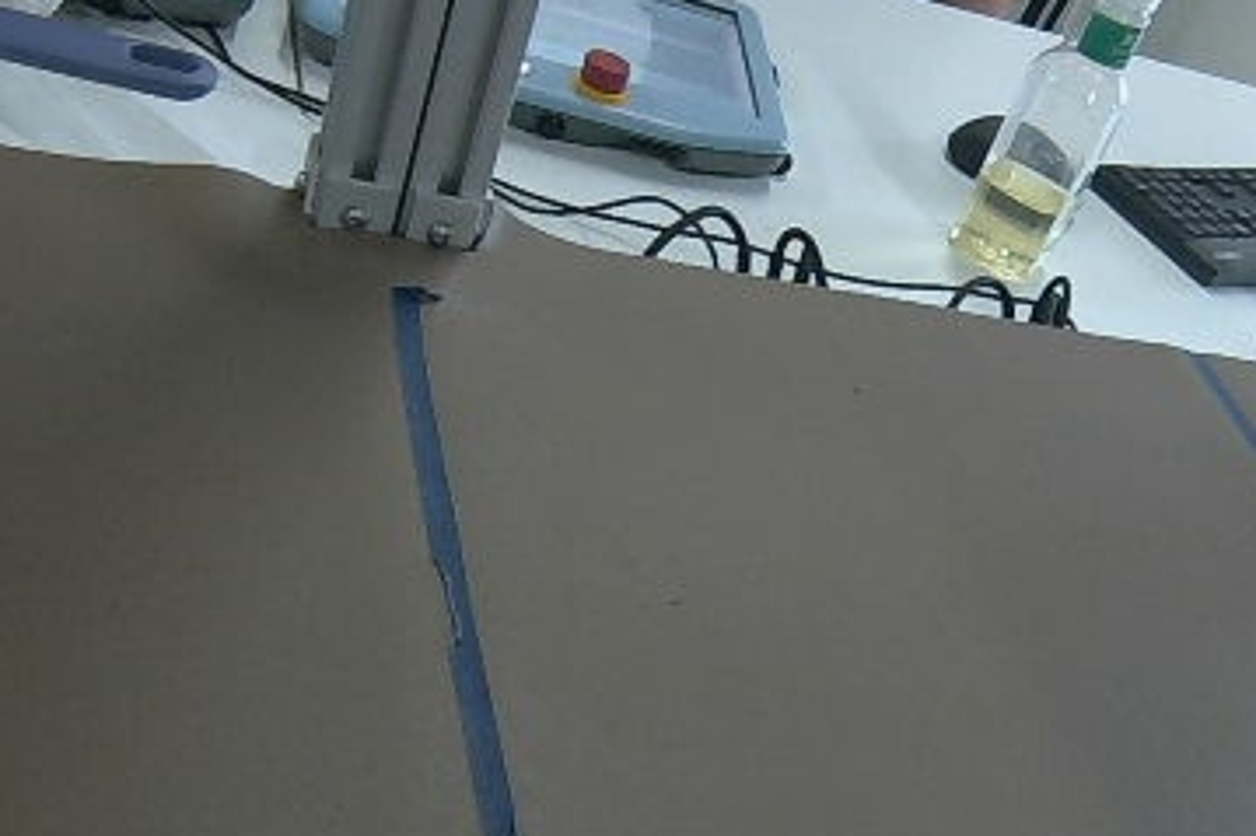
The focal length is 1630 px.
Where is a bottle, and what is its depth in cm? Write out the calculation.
Location: (1054, 138)
Edges: (1018, 91), (1106, 135)
Apparent size = √((1106 − 1018)² + (135 − 91)²) = 98 px
Real size ≈ 6.0 cm
Depth = focal length × real size / apparent size = 1630 × 6.0 / 98 = 99.8 cm
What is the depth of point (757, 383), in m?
0.649
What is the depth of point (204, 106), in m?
0.849
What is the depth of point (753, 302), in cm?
69.8
